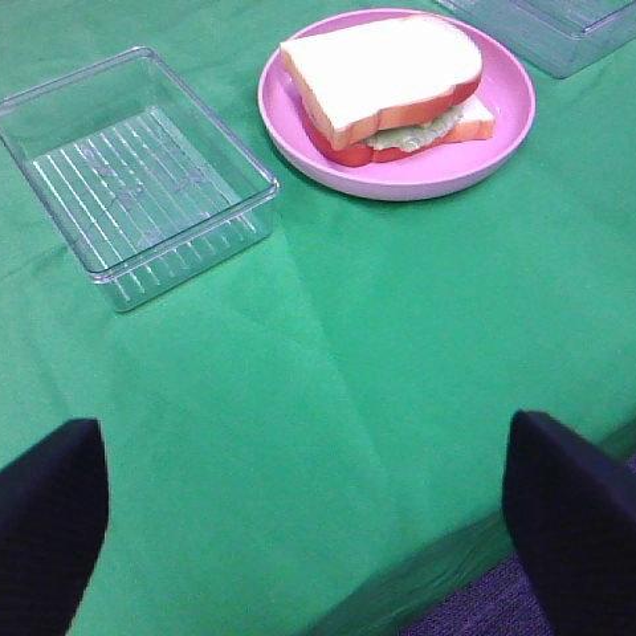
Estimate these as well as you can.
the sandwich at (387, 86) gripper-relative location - Right by 66 mm / up by 41 mm / forward by 392 mm
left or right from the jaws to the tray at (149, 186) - Left
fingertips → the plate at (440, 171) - 399 mm
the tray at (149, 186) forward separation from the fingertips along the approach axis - 387 mm
